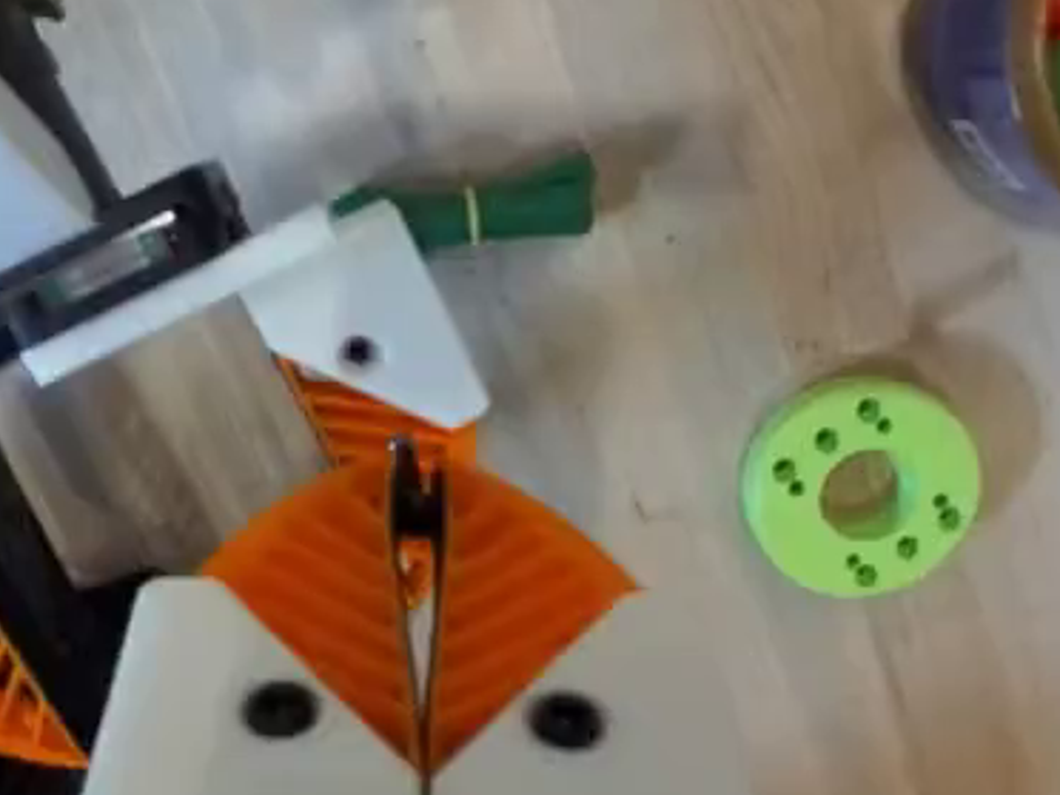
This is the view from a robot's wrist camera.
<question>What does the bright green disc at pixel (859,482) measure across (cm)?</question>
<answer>8.6</answer>
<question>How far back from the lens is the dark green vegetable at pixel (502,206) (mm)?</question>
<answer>374</answer>
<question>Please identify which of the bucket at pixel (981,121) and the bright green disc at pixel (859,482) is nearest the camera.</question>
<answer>bucket</answer>
